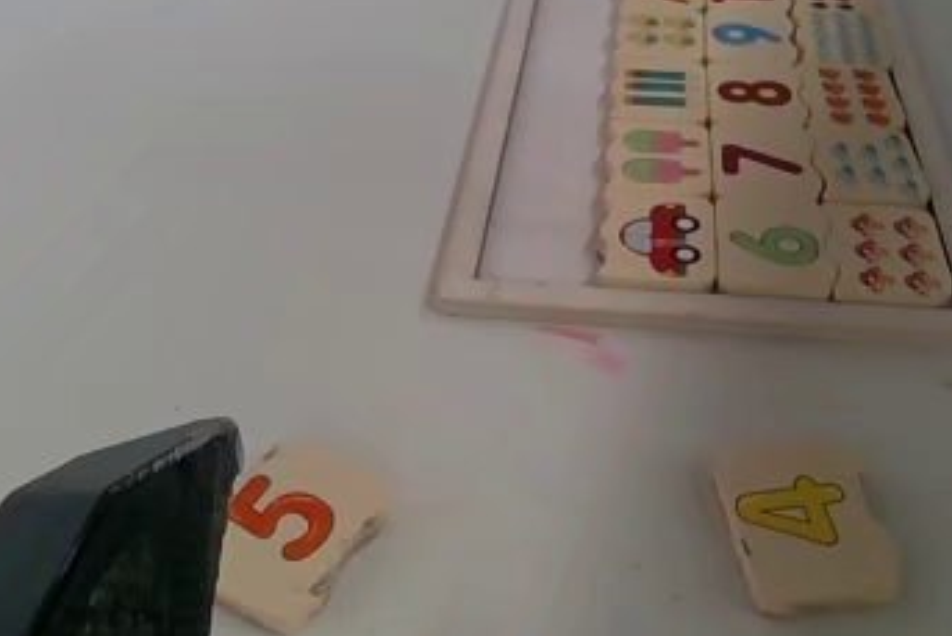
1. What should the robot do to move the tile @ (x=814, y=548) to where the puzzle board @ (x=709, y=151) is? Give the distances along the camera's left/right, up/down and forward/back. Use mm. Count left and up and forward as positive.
(+1, +90, +100)
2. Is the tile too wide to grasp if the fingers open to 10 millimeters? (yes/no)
yes
